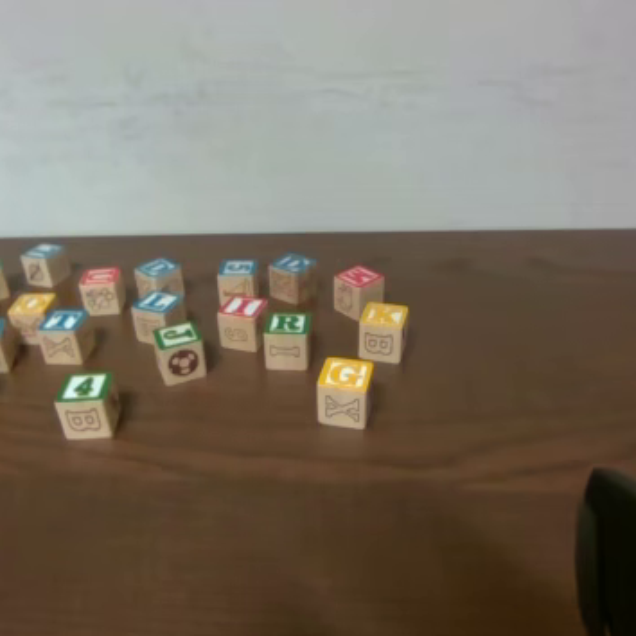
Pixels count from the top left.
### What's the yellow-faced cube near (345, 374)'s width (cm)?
3.1 centimeters

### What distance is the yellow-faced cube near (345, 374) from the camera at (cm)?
35.2 centimeters

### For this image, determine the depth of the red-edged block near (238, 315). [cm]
42.1 centimeters

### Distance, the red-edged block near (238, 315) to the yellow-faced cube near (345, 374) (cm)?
10.4 centimeters

